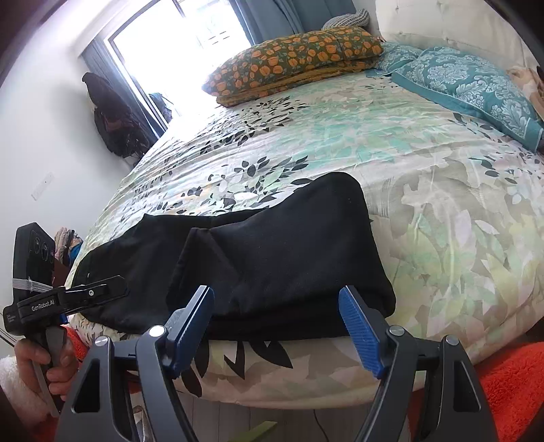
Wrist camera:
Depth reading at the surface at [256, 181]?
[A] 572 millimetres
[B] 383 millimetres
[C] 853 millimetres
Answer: B
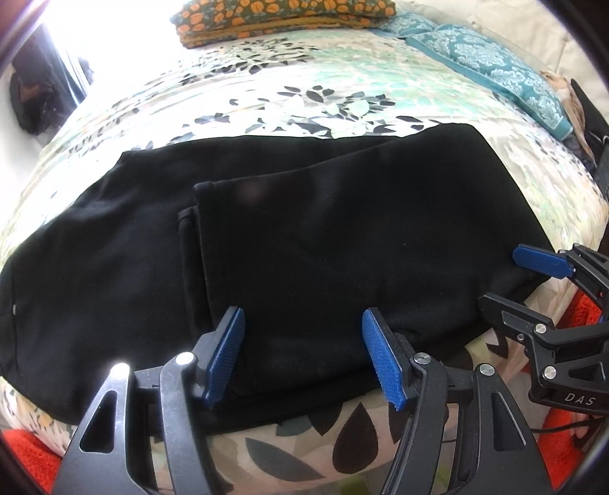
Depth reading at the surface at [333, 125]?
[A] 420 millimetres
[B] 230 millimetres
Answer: B
